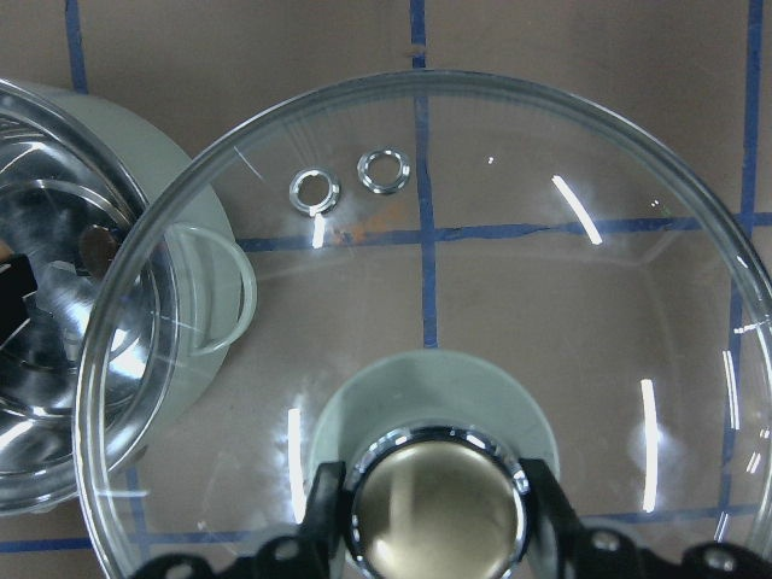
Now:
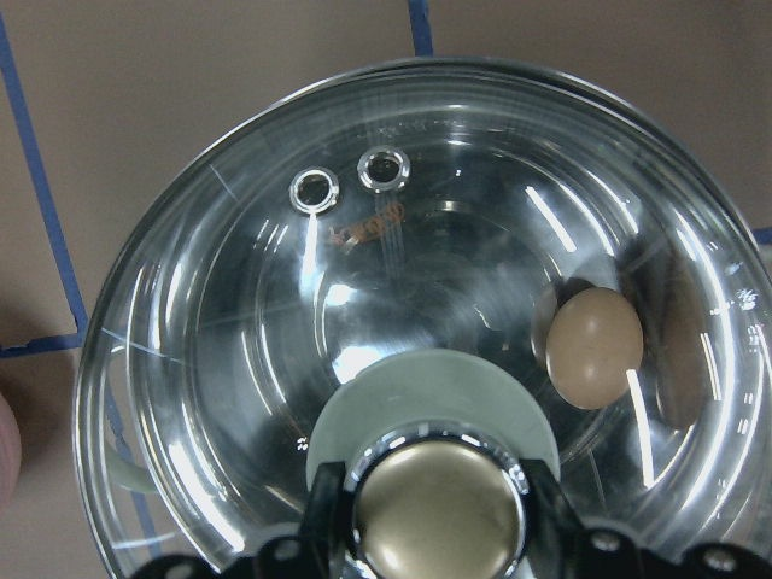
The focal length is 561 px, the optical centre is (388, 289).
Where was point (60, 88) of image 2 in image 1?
out of view
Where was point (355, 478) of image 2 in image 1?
moved
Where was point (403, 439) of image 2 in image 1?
moved
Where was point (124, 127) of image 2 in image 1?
out of view
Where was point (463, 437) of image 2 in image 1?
moved
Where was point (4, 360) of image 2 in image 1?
out of view
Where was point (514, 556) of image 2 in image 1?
moved
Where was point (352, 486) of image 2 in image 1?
moved
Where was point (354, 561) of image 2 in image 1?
moved
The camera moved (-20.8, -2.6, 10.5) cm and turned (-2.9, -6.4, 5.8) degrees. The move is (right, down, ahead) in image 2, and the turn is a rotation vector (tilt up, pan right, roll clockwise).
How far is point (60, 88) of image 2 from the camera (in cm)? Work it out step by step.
Same point in image 1: out of view, so can't triangulate
Depth by eye ≈ 32.8 cm
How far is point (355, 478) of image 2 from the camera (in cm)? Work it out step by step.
Same point in image 1: it moved, so can't triangulate
Depth by eye ≈ 13.8 cm
